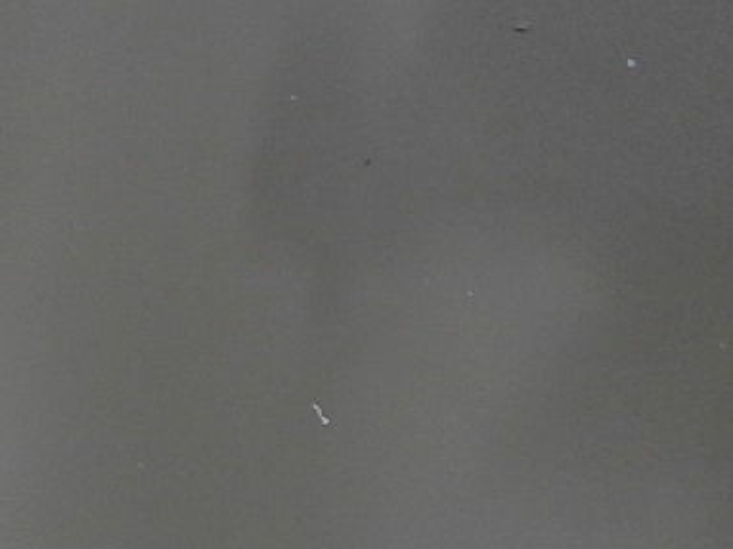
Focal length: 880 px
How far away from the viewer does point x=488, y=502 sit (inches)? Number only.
10.7
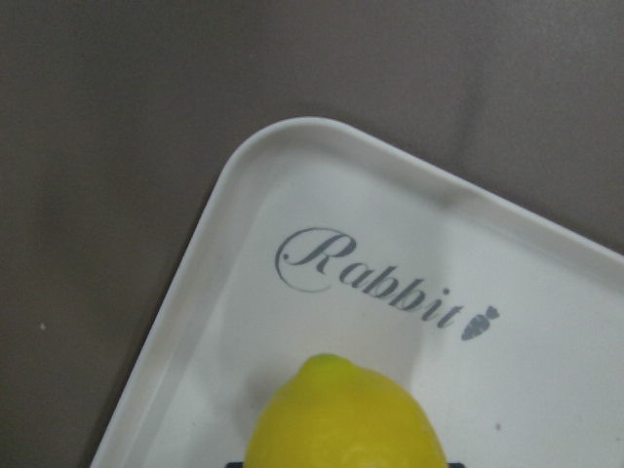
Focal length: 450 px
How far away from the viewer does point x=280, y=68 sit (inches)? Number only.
6.7
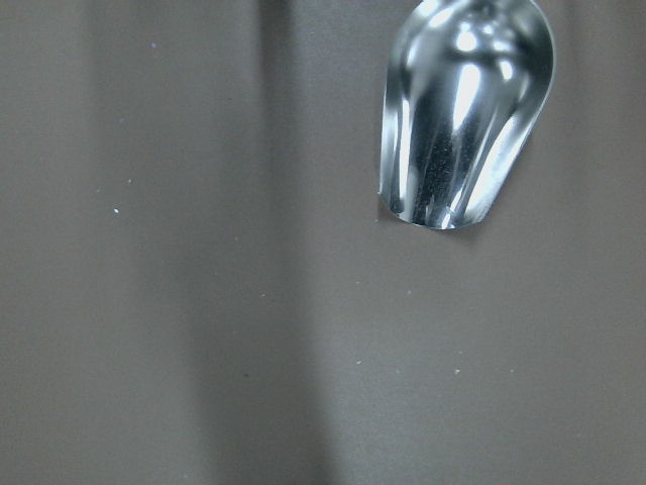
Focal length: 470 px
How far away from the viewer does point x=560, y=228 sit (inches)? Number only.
12.4
